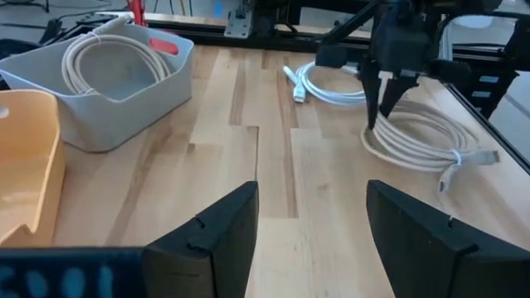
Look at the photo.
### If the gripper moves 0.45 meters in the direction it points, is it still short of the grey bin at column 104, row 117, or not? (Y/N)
N

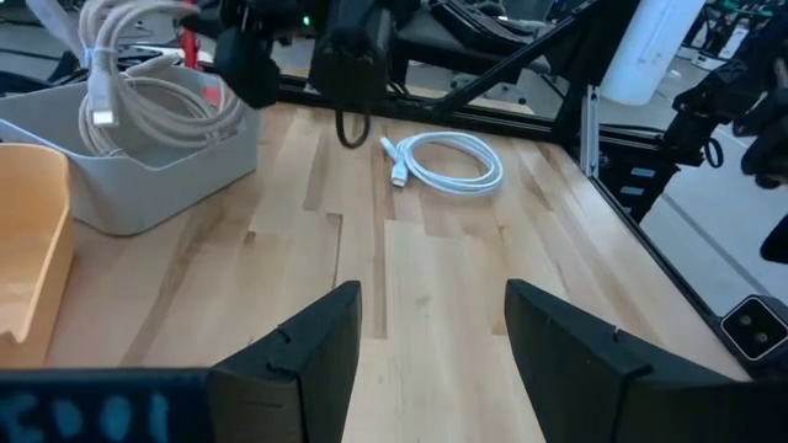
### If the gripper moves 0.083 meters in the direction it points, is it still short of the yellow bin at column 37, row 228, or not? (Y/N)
Y

